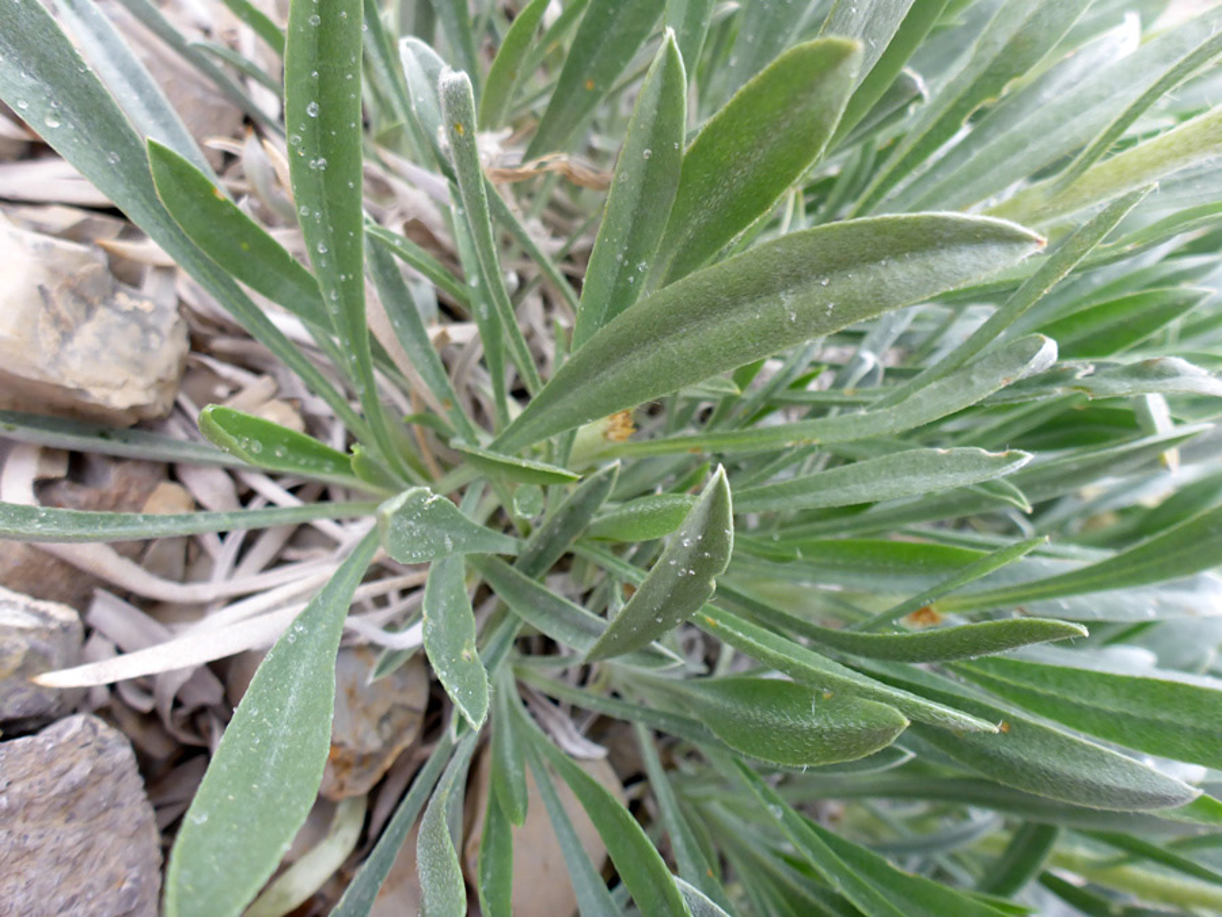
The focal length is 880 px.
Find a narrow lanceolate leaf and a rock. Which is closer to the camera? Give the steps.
Narrow lanceolate leaf: pixel (766, 307), depth: about 8.6 cm
Rock: pixel (371, 720), depth: about 14.1 cm
Depths: 8.6 < 14.1
Answer: narrow lanceolate leaf
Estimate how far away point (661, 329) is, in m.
0.092
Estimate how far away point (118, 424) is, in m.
0.137
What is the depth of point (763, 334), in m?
0.087
